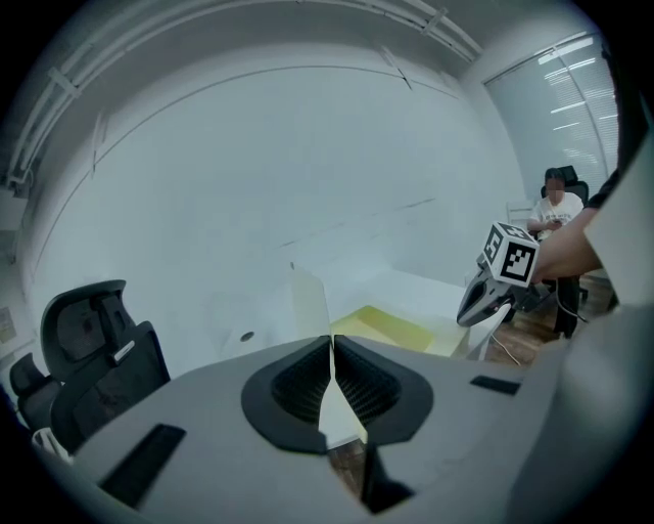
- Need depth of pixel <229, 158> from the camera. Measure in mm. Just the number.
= 593
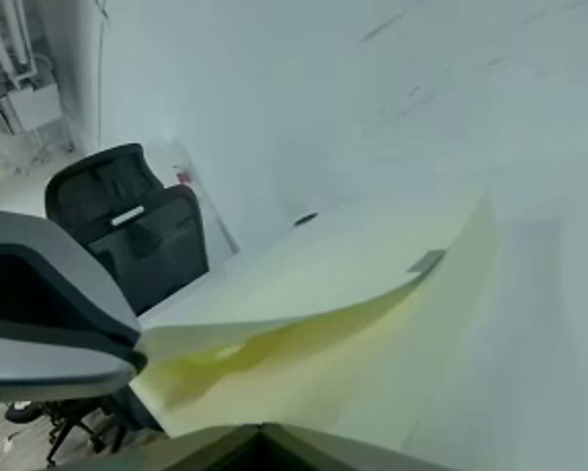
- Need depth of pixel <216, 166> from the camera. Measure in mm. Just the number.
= 1321
